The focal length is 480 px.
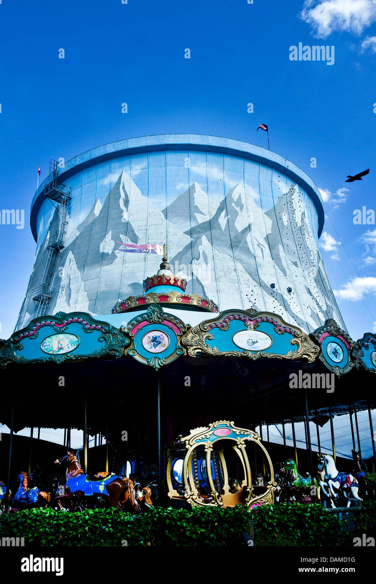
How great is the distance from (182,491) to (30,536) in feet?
12.6

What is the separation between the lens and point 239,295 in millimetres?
24344

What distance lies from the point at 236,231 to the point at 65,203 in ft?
36.7

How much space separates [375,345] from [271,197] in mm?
17392

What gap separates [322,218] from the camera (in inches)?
1410

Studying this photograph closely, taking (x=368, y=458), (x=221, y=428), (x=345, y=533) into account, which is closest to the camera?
(x=345, y=533)

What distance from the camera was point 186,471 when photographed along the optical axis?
10.2 meters

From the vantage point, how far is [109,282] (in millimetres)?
24516

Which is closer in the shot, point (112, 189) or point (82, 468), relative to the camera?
point (82, 468)

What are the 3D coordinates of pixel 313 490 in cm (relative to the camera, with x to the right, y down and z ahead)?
(305, 482, 1166)

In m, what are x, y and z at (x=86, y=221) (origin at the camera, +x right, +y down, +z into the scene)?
(-5.89, -4.09, 27.83)

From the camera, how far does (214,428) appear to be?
1068cm

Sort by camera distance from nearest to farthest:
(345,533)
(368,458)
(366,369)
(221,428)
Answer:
(345,533)
(221,428)
(366,369)
(368,458)

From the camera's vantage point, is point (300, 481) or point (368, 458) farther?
point (368, 458)

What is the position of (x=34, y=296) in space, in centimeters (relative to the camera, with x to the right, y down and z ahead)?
(-893, 26, 2778)

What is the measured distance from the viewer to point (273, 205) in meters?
28.7

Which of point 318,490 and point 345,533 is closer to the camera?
point 345,533

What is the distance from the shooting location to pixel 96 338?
1141cm

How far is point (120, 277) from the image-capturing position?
963 inches

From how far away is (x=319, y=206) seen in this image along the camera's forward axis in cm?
3459

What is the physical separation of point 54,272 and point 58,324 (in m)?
16.9

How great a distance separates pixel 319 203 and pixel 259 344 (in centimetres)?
2507

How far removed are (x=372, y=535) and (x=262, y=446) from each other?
300 cm
